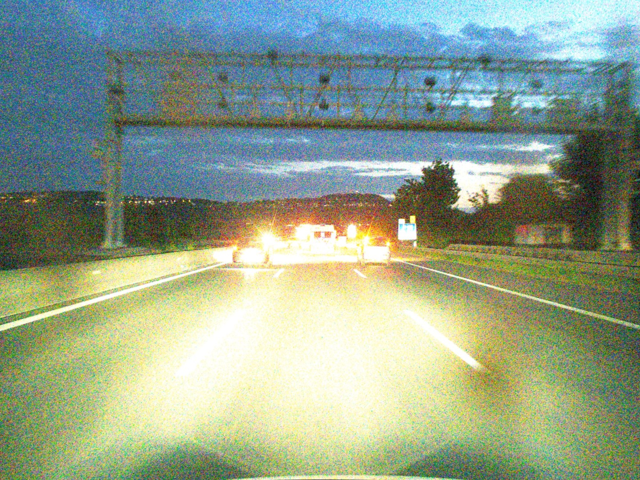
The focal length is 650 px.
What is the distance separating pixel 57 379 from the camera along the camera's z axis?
270 inches

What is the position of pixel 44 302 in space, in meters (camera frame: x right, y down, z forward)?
(-5.67, 1.23, 13.31)

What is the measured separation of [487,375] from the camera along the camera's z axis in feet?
24.2

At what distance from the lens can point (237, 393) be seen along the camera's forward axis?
6.40m

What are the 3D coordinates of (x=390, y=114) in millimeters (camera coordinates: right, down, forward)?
(2446, -4161, 22396)

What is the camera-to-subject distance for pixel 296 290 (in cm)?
1873

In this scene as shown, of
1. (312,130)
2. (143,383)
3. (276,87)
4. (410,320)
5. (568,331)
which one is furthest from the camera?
(312,130)

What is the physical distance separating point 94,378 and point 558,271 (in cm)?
2215

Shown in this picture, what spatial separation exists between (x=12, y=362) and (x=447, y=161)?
75.3 metres

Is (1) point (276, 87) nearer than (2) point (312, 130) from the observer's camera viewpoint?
Yes

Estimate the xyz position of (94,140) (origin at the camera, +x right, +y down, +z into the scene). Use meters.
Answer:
(-7.76, -3.27, 22.19)

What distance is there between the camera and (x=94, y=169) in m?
22.3

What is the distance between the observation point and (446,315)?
13.0 m

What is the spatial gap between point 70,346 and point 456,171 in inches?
2927

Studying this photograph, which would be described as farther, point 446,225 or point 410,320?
point 446,225

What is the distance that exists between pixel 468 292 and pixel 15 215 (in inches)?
2214

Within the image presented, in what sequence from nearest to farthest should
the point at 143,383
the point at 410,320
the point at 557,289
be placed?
1. the point at 143,383
2. the point at 410,320
3. the point at 557,289

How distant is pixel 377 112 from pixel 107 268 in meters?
10.5

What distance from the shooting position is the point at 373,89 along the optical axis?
22.5 meters

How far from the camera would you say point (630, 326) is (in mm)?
11969

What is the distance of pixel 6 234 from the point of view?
2425 inches

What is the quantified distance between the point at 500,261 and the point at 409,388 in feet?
93.1
